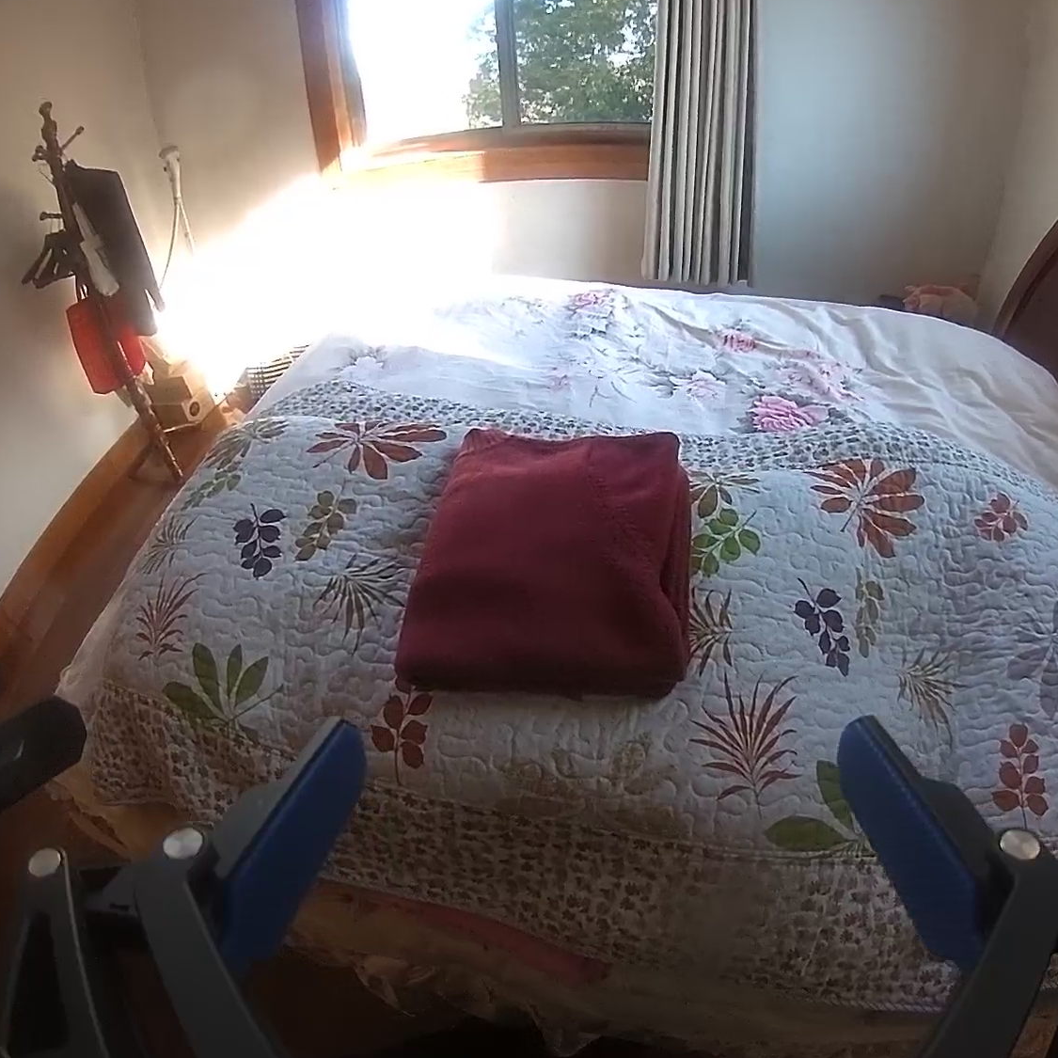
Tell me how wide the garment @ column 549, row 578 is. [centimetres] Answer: 23.3 centimetres.
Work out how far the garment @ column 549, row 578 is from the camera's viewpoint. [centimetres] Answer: 46.2 centimetres.
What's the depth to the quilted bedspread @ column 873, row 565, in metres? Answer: 0.592 metres.
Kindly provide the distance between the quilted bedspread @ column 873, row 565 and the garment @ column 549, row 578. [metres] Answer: 0.367 metres.
